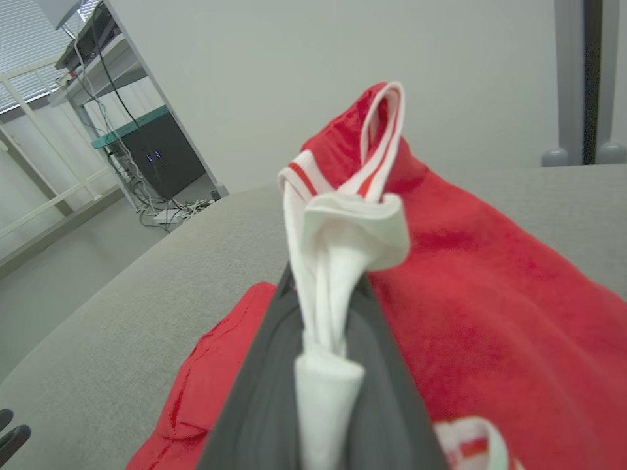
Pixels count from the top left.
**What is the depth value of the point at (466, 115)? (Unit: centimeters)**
The depth is 57 centimeters.

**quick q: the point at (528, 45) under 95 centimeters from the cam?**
Yes.

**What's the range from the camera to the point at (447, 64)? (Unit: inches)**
Depth: 21 inches.

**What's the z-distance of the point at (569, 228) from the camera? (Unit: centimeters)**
Roughly 23 centimeters.

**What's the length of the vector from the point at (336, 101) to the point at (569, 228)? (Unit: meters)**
I'd say 0.56 meters.

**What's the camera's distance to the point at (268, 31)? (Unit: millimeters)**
Roughly 676 millimeters from the viewpoint.

